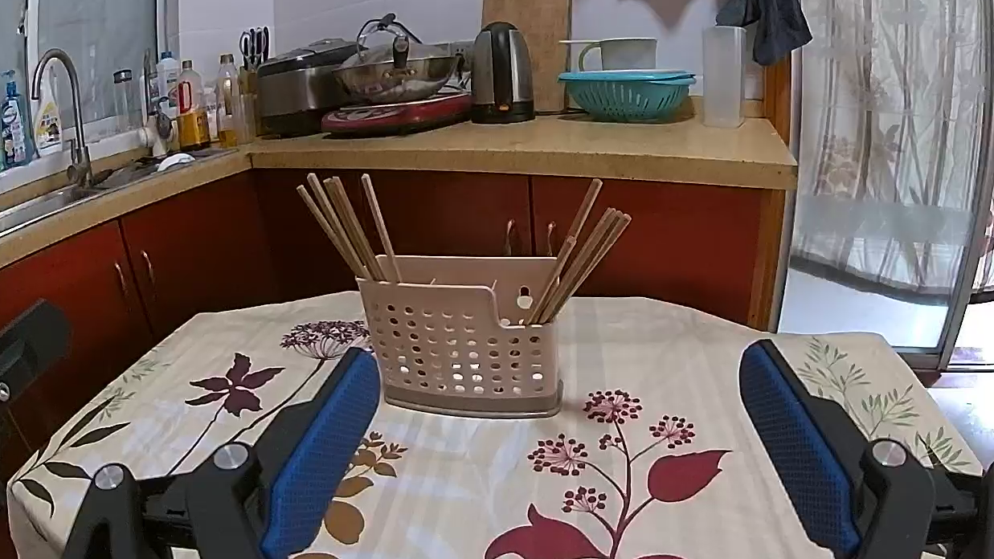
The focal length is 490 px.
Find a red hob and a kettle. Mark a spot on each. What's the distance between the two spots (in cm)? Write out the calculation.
Red hob: at (398, 119), depth ≈ 98.5 cm
Kettle: at (501, 57), depth ≈ 103.0 cm
Gap in the image plane ≈ 25.5 cm
Depth gap = 103.0 - 98.5 = 4.5 cm
Straight-line distance = sqrt(gap in the image plane^2 + depth gap^2) = sqrt(25.5^2 + 4.5^2) = 25.9 cm
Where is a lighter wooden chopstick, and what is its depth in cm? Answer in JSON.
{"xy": [394, 267], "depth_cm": 46.2}
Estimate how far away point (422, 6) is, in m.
1.351
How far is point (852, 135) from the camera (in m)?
1.256
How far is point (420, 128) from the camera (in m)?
1.025
